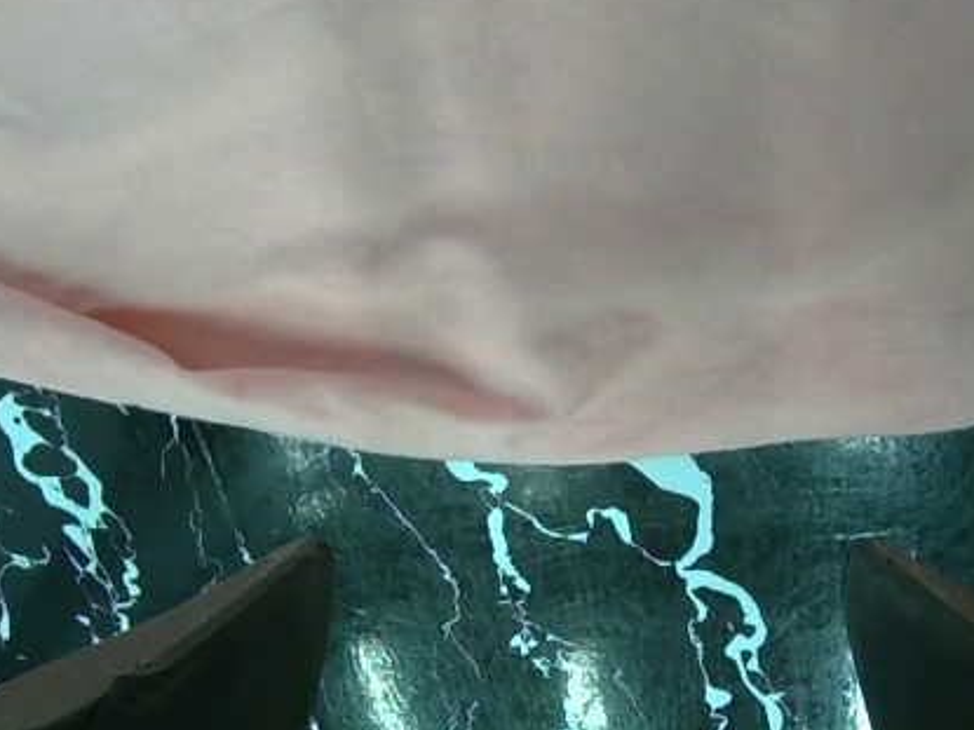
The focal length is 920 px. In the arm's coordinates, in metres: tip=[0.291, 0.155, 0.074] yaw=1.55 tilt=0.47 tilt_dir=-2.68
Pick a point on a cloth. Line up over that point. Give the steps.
Cloth: pixel (501, 165)
Going straight down, the gripper lands at: (654, 409)
Offset right in the image ≈ -0.033 m
Offset up in the image ≈ 0.052 m
Image right, in the arm's axes = (cos(yaw), sin(yaw)) = (cos(1.55), sin(1.55)) = (0.021, 1.000)
Image up, in the arm's axes = (-sin(yaw), cos(yaw)) = (-1.000, 0.021)
Move = offset right × image right + offset up × image up = -0.033 × (0.021, 1.000) + 0.052 × (-1.000, 0.021) = (-0.053, -0.032) m
Target = tip + move = (0.291, 0.155) + (-0.053, -0.032) = (0.238, 0.123) m
Distance to move = √((-0.053)² + (-0.032)²) = 0.062 m
Lined up before the move (within 0.02 m)? 0.062 ≥ 0.02, so no
